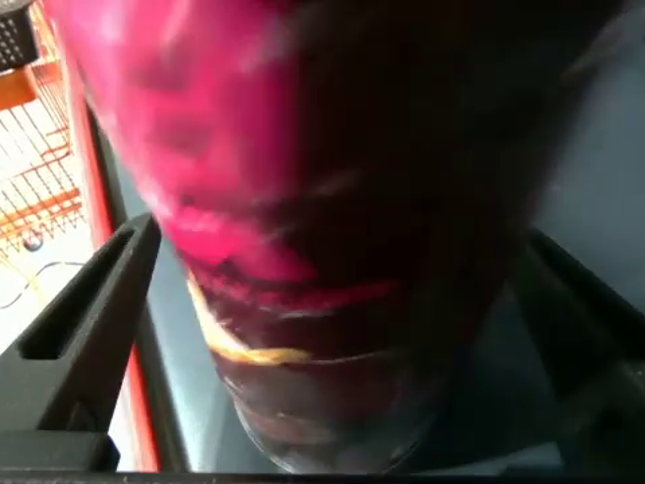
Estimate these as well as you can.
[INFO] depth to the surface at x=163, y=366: 17 cm.
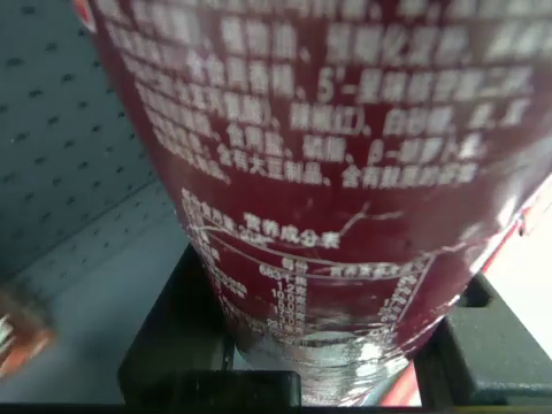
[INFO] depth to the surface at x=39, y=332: 34 cm.
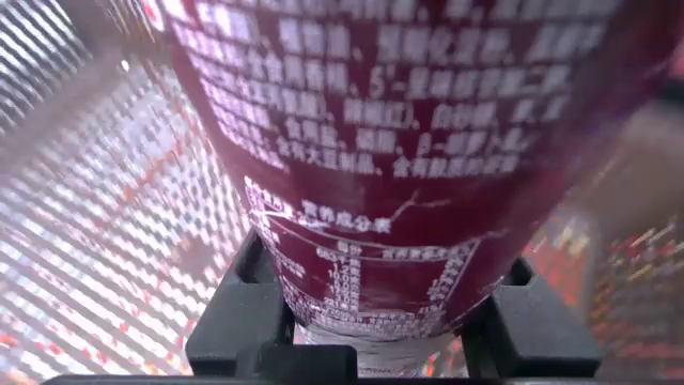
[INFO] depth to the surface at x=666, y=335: 16 cm.
